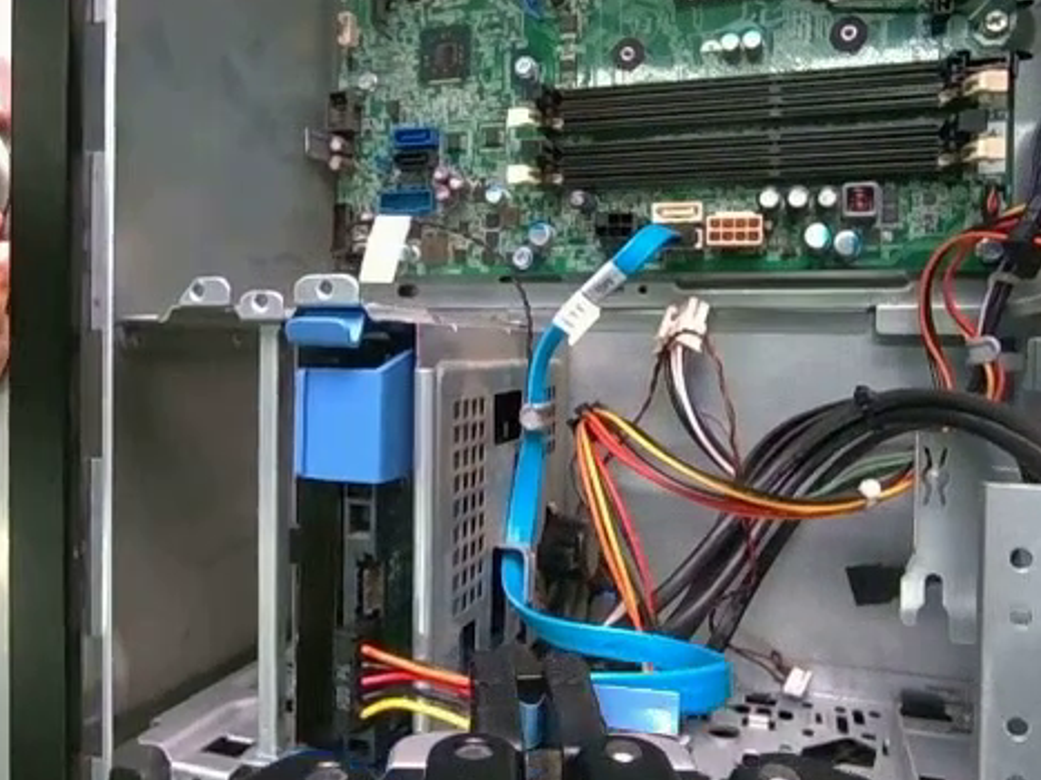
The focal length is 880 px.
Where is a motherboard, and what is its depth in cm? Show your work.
Position in the image: (721, 23)
Endpoints: (339, 43), (1008, 43)
Apparent size = 1008 - 339 = 669 px
True size ≈ 24.2 cm
Depth = focal length * true size / apparent size = 880 * 24.2 / 669 = 31.8 cm
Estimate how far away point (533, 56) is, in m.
0.337
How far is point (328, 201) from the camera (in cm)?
36.6
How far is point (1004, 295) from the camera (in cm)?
26.7
